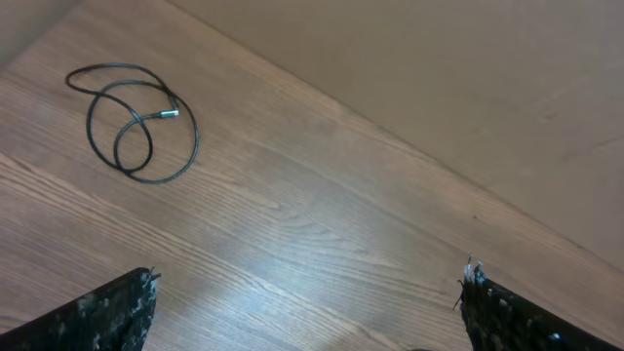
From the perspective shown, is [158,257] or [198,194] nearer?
[158,257]

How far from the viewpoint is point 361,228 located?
590mm

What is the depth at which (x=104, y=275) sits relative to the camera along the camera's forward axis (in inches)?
17.32

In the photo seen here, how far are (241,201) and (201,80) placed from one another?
0.771 feet

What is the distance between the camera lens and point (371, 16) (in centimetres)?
47.4

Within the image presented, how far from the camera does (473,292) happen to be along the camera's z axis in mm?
90

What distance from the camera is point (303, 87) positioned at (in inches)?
25.23

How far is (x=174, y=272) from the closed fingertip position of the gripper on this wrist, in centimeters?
44.0

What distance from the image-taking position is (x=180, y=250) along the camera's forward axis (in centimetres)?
48.1

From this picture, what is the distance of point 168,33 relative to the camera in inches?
22.82

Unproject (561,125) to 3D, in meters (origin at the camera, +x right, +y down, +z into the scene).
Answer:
(0.399, -0.082, 0.505)

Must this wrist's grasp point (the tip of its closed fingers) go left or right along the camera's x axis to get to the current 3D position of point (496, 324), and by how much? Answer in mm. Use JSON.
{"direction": "right", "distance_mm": 47}

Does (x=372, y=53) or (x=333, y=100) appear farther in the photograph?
(x=333, y=100)

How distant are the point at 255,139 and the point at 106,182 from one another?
243 millimetres

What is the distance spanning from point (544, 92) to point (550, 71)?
0.038 metres

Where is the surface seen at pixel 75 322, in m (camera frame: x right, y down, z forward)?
(-0.049, 0.030, 0.064)

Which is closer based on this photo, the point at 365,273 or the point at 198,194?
the point at 198,194

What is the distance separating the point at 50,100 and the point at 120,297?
559mm

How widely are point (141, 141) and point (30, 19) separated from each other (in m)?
0.254

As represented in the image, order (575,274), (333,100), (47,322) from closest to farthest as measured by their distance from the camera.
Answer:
(47,322) < (333,100) < (575,274)

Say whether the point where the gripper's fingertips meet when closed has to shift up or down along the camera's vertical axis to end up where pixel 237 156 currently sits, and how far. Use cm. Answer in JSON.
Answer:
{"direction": "up", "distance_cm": 6.8}

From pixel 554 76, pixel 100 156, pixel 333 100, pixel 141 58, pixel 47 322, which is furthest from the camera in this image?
pixel 333 100

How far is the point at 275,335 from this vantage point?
48.8 centimetres

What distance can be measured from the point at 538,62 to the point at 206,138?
518 millimetres

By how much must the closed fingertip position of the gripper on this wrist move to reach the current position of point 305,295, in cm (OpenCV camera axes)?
(-1.1, 16.3, 42.6)

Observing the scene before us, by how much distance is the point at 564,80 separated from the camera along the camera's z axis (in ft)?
1.452

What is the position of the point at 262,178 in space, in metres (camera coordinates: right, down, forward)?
(-0.088, 0.005, 0.556)
